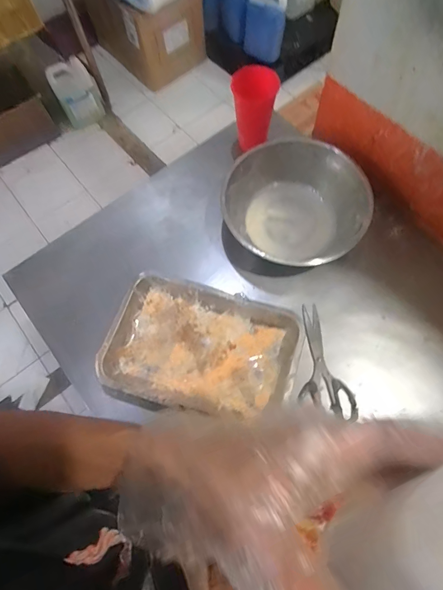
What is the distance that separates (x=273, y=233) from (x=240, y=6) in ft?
5.538

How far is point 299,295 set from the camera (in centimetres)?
62.8

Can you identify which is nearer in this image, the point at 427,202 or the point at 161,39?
the point at 427,202

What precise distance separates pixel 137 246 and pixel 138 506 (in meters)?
0.538

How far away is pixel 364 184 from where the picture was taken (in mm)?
594

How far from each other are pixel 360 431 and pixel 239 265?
0.460m

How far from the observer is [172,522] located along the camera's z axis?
0.203 meters

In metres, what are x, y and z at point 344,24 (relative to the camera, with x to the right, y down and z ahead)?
(0.187, -0.413, 0.537)

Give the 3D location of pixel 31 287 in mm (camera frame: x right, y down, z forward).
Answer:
(-371, -15, 685)

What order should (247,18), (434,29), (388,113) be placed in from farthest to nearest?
(247,18)
(388,113)
(434,29)

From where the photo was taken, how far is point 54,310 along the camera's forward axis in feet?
2.322

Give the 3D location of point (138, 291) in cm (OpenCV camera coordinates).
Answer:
(-14.6, -0.6, 61.7)

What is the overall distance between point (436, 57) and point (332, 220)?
26.5 centimetres

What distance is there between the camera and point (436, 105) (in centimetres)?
50.1

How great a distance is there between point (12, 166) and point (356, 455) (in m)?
2.189

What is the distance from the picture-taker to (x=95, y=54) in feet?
7.099

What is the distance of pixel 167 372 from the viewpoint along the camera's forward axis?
1.916 feet

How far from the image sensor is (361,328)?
0.619m

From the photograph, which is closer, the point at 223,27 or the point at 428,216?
the point at 428,216

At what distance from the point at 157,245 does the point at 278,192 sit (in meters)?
0.262

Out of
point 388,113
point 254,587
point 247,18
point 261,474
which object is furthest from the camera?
point 247,18

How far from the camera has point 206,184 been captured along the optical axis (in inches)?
28.24

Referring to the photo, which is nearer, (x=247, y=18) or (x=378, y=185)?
(x=378, y=185)
